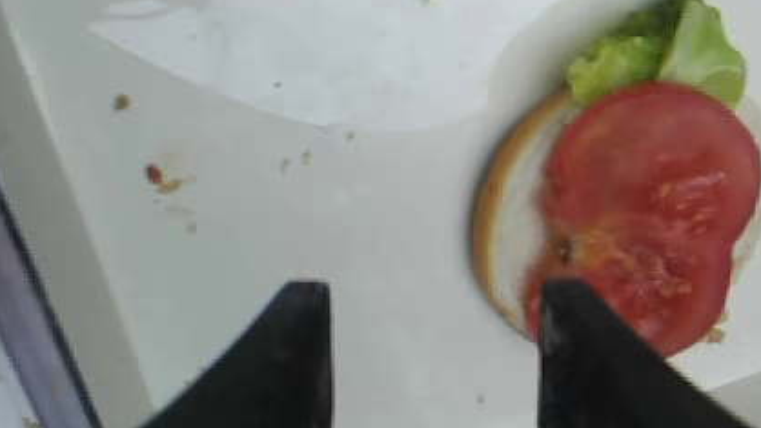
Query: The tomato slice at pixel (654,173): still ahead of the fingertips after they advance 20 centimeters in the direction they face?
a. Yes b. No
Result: b. No
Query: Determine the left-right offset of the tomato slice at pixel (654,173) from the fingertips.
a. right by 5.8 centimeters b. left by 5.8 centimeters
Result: a. right by 5.8 centimeters
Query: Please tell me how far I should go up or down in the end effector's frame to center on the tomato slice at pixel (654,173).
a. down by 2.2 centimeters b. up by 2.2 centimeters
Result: a. down by 2.2 centimeters
